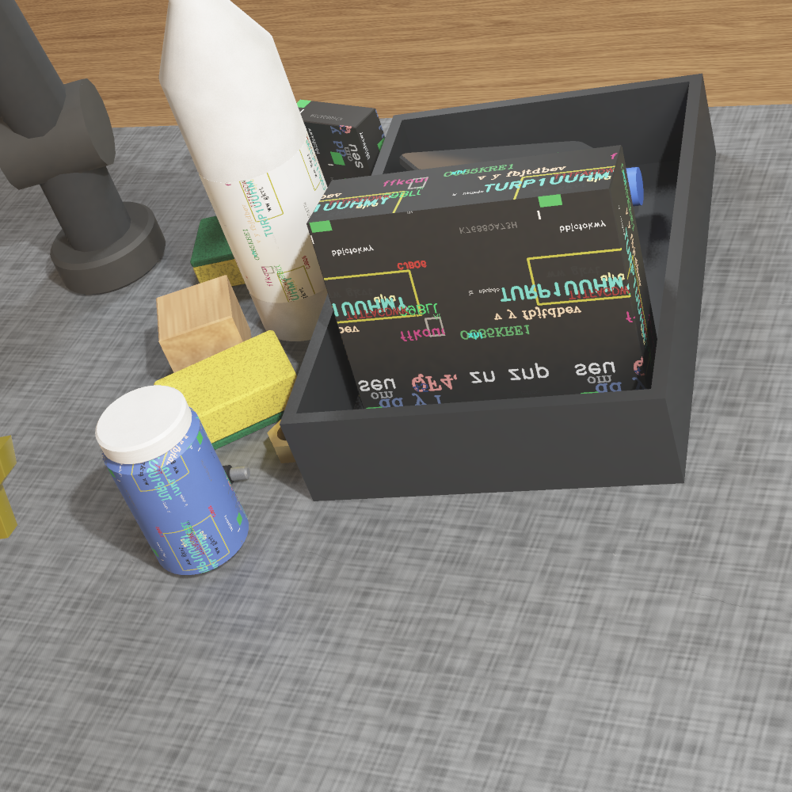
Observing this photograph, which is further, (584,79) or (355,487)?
(584,79)

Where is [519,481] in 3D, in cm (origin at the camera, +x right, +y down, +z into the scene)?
(8.2, 5.7, 103.3)

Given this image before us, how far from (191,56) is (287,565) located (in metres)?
0.36

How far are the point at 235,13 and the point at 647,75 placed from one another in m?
1.80

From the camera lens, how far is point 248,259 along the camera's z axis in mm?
1192

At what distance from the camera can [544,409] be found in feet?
3.23

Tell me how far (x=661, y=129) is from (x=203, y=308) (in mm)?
398

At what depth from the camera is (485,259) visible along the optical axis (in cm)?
102.5

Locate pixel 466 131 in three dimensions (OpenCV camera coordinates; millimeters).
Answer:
(59, -221, 1296)

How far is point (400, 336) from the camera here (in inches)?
42.41

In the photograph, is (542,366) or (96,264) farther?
(96,264)

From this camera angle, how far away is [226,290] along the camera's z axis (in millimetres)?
1210

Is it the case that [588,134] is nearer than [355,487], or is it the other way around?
[355,487]

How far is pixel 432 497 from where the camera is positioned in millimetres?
1057

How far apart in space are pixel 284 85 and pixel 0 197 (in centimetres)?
53.9

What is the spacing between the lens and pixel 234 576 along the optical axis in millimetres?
1053

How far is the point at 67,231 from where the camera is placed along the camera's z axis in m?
1.36
